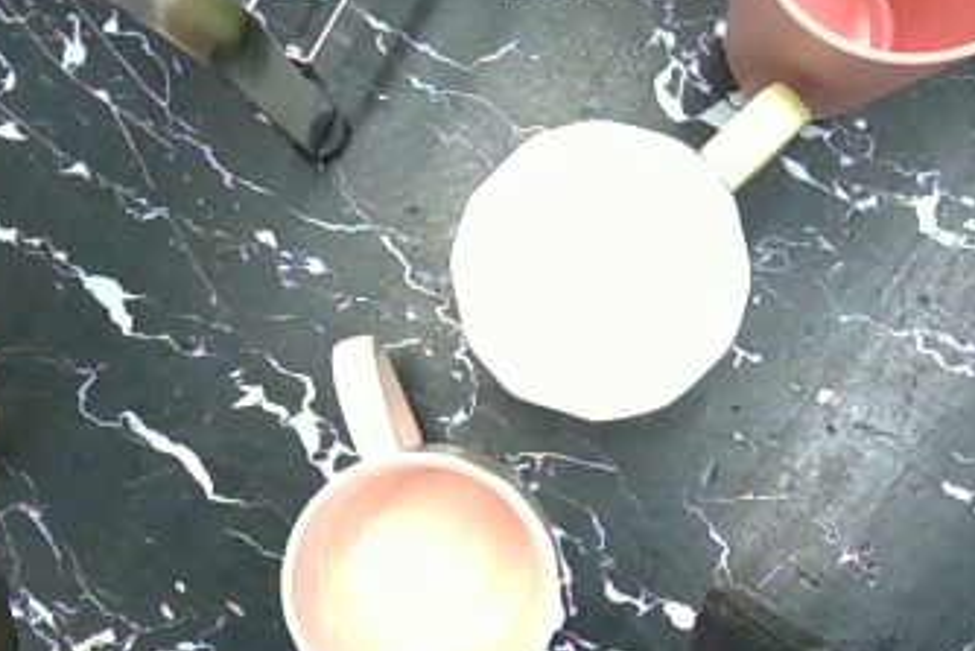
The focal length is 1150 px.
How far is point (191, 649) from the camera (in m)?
0.465
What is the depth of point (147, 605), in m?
0.467
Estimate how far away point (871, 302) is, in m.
0.415
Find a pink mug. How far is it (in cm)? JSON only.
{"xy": [424, 594], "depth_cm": 44.7}
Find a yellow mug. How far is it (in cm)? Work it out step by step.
Location: (605, 270)
Endpoints: (481, 184), (749, 275)
Span in the image = √((749 − 481)² + (275 − 184)²) = 283 px
True span ≈ 7.8 cm
Depth = focal length × true span / span in the image = 1150 × 7.8 / 283 = 31.7 cm
